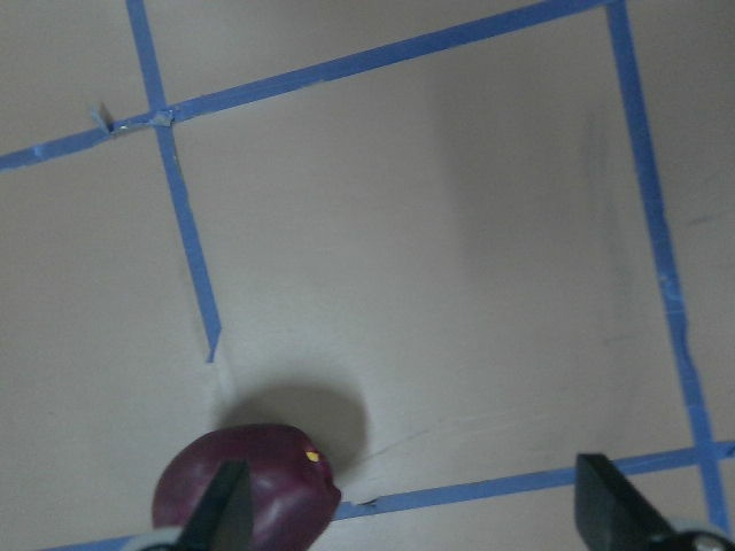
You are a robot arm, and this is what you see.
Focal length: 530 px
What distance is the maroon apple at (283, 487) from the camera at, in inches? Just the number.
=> 10.3
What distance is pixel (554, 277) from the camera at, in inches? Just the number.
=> 10.8
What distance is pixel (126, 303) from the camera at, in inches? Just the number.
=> 12.1
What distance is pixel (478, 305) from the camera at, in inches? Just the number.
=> 11.1
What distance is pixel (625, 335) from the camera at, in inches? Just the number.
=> 10.8
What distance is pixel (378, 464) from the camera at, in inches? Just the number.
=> 11.7
